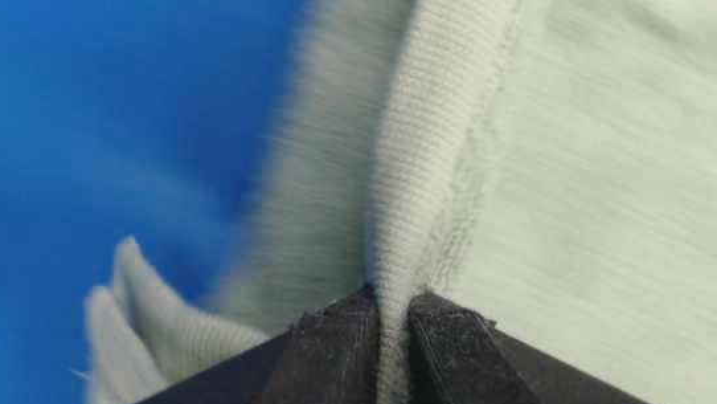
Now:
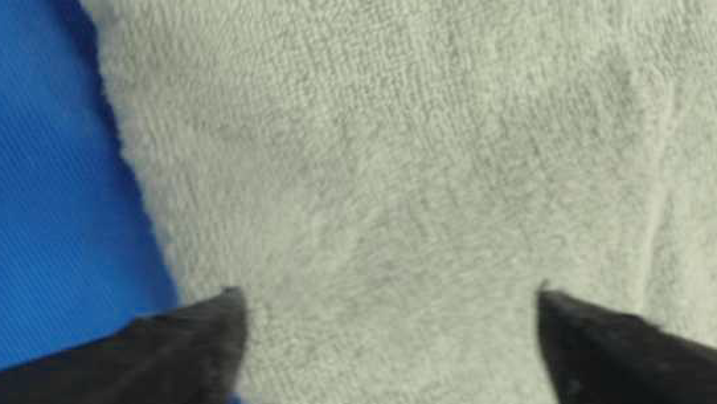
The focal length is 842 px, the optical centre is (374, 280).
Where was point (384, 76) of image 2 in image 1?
out of view
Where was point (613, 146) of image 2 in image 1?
out of view
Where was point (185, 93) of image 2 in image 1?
out of view
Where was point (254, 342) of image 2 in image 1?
moved
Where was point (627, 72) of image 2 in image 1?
out of view
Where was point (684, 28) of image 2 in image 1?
out of view
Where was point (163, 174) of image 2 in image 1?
out of view
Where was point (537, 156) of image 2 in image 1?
out of view
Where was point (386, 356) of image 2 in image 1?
out of view
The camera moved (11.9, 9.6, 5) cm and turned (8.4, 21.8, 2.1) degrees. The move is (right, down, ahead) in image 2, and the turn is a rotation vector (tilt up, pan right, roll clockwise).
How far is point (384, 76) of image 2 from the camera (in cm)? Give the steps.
Match in image 1: out of view, so can't triangulate
Depth by eye ≈ 20.0 cm
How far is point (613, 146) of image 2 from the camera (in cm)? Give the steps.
Match in image 1: out of view, so can't triangulate
Depth by eye ≈ 21.8 cm
